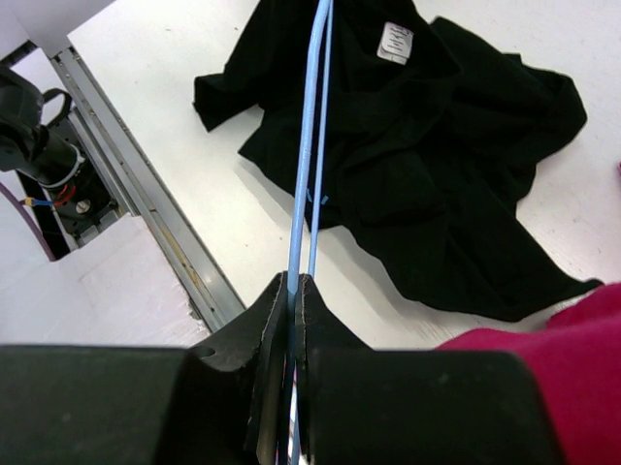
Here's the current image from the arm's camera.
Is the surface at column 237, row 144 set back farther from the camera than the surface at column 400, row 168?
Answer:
yes
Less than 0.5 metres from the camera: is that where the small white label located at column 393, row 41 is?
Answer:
yes
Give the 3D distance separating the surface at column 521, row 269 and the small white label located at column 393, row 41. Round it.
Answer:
approximately 0.24 metres
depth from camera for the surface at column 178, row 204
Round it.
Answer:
approximately 0.45 metres
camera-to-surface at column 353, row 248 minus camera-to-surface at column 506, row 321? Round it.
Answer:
approximately 0.06 metres
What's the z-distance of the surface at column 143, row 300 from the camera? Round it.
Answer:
approximately 0.41 metres
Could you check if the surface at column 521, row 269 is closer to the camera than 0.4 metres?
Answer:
yes
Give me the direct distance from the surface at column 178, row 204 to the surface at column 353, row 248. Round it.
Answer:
approximately 0.22 metres
